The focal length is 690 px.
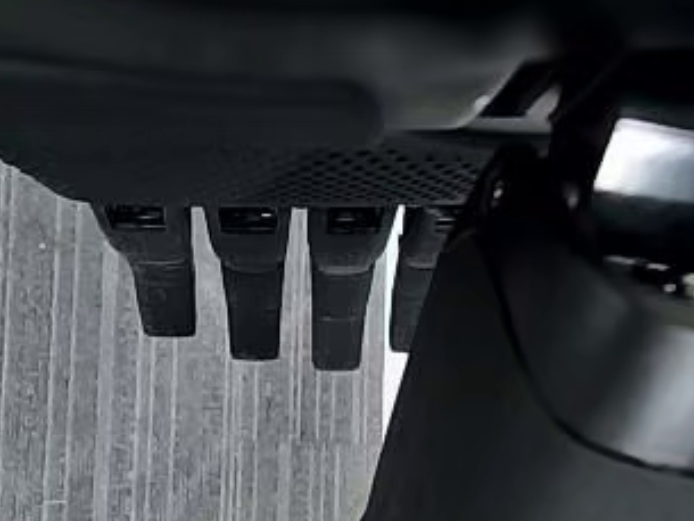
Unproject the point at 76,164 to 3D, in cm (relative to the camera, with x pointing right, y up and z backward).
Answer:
(-3.1, 1.1, -7.9)

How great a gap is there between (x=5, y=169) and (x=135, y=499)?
0.291 m

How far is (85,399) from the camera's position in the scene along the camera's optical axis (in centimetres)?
55.1

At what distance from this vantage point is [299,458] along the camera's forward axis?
2.054 ft

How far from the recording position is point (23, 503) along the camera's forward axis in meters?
0.515

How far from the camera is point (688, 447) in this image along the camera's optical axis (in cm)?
5.6

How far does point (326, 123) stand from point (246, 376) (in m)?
0.574

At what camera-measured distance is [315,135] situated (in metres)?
0.066

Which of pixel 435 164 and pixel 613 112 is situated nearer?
pixel 613 112

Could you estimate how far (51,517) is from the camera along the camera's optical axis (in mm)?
522

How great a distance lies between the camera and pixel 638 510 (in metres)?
0.059

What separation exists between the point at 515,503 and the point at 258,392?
575 mm

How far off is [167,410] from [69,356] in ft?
0.307

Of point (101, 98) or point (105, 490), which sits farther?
point (105, 490)

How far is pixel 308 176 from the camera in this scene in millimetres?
87

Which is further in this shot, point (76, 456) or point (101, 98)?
point (76, 456)

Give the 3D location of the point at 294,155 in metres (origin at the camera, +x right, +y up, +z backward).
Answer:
(-0.006, 0.012, -0.082)

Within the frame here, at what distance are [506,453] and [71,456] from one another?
1.811 ft

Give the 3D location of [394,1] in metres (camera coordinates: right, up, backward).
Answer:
(0.003, 0.017, -0.050)

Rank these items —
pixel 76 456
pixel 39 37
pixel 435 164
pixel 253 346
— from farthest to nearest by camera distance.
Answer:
pixel 76 456 > pixel 253 346 > pixel 435 164 > pixel 39 37

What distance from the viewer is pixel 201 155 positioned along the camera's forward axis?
0.081m

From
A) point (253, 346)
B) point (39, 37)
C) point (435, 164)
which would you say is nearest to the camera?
point (39, 37)
